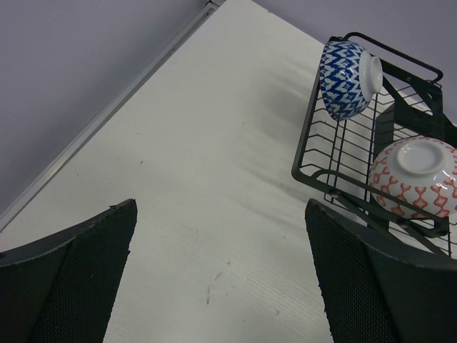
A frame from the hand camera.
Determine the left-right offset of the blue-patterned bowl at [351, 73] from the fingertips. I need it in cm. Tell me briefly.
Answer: Estimate: 16.2 cm right.
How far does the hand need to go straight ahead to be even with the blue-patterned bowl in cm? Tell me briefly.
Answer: 25.1 cm ahead.
